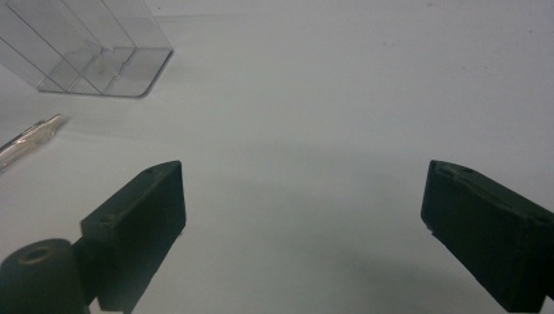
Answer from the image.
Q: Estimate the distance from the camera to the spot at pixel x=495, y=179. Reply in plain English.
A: Estimated at 136 mm.
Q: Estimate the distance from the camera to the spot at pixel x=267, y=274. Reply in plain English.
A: Estimated at 136 mm.
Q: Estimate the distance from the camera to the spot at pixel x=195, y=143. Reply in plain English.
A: Estimated at 189 mm.
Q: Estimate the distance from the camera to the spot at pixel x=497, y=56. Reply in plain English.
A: Estimated at 173 mm.
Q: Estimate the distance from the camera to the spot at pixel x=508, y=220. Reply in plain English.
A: Estimated at 64 mm.
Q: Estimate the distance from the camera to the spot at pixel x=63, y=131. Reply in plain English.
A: Estimated at 225 mm.
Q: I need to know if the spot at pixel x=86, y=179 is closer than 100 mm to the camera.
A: no
